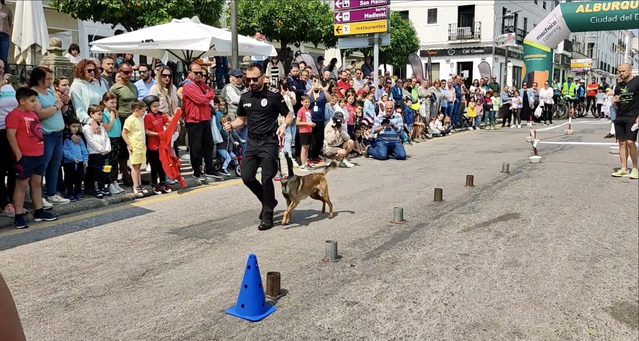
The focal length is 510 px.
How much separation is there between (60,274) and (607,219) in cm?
658

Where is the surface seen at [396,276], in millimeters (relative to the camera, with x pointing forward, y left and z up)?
(4715, -709, -973)

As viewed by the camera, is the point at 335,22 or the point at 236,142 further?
the point at 335,22

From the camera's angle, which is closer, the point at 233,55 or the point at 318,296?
the point at 318,296

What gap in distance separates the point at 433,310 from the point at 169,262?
259 centimetres

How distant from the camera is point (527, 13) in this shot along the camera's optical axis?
1861 inches

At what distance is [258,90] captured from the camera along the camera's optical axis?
6477 millimetres

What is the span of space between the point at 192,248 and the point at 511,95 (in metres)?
20.8

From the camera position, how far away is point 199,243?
5.69 metres

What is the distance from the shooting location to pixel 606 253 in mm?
5516

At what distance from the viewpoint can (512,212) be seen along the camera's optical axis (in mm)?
7137

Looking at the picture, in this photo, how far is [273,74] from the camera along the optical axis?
1891cm

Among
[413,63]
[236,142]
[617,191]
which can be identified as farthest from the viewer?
[413,63]

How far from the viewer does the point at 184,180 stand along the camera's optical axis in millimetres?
9000

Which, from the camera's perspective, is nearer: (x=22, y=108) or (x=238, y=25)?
(x=22, y=108)

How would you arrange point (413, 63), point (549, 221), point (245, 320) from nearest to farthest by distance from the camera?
point (245, 320) → point (549, 221) → point (413, 63)

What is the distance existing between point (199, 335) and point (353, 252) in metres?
2.17

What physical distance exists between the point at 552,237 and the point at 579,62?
183ft

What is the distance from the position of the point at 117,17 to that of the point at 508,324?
17.7m

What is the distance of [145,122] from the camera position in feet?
26.7

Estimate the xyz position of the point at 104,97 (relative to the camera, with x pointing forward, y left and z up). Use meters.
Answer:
(7.86, 3.29, 1.12)

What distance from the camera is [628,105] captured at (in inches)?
362

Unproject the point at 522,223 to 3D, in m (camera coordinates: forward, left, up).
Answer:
(6.57, -2.59, -0.68)
